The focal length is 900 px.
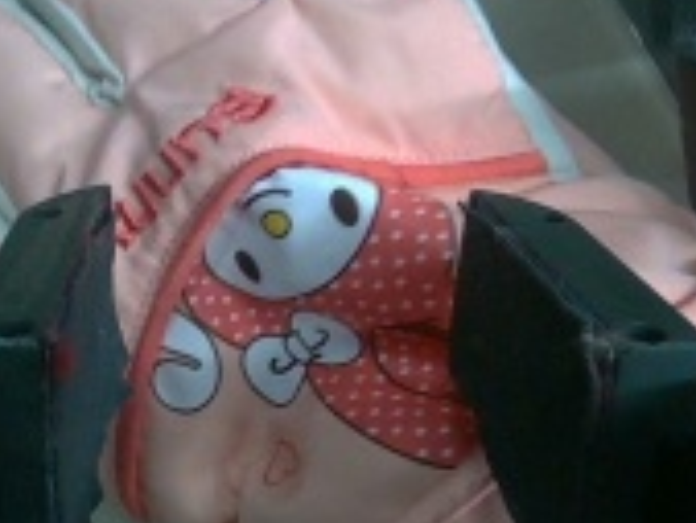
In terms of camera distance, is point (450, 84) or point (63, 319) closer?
point (63, 319)

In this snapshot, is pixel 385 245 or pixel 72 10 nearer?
pixel 385 245

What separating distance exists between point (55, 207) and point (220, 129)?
0.077 ft

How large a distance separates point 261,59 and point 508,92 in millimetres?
32

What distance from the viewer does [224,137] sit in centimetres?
10.5

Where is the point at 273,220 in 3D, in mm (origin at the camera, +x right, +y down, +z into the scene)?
(-9, -5, 102)

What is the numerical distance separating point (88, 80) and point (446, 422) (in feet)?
0.230

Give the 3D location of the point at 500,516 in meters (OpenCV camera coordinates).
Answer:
(0.014, 0.025, 0.092)

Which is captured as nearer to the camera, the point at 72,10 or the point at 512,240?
the point at 512,240

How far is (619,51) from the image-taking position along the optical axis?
0.206 metres

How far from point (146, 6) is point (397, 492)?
7.5cm

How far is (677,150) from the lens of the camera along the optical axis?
0.200 metres

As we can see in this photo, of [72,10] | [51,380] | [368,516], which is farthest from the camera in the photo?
[72,10]

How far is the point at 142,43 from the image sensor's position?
4.76 inches

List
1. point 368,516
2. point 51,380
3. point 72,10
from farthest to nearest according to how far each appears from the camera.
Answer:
point 72,10 > point 368,516 > point 51,380

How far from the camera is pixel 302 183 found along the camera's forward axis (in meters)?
0.102

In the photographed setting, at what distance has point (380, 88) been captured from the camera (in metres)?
0.114

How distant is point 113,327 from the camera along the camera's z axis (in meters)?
0.095

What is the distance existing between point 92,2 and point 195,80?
0.099 feet

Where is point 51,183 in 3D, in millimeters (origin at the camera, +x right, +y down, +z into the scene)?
(-40, -11, 117)

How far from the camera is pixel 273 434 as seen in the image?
103 mm

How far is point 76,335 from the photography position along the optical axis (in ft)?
0.254
